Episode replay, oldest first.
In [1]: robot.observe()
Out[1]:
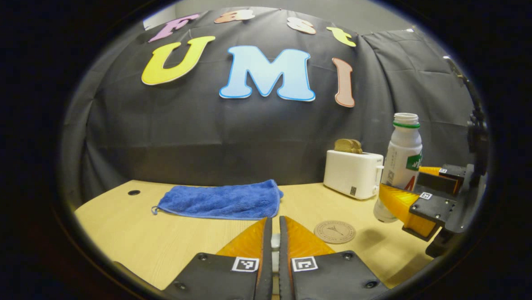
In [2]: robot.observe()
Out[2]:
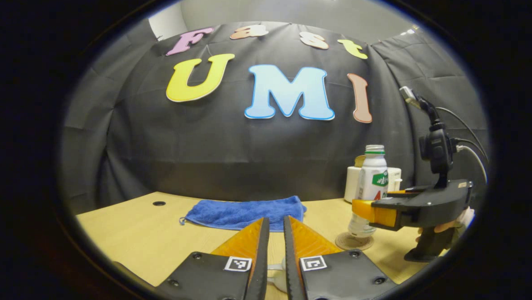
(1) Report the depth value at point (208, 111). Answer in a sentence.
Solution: It's roughly 590 mm from the lens.
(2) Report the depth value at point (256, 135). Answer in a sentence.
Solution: The depth is 596 mm.
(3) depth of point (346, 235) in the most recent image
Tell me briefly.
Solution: Around 256 mm.
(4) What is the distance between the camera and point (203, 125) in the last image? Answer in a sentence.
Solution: It's about 583 mm away.
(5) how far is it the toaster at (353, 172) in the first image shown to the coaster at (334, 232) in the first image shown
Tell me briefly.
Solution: ~273 mm
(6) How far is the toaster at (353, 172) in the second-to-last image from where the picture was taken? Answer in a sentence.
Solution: The camera is 428 mm from the toaster at (353, 172) in the second-to-last image.
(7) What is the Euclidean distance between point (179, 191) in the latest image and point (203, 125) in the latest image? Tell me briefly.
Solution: About 367 mm, straight-line.
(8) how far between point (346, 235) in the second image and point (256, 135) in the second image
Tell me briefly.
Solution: About 512 mm, straight-line.
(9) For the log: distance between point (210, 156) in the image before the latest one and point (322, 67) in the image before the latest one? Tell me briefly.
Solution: Estimated: 731 mm.
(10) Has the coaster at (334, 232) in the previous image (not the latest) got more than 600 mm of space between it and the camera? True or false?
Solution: False
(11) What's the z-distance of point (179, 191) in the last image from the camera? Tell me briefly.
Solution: About 575 mm.
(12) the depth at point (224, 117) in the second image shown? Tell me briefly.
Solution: Close to 594 mm.
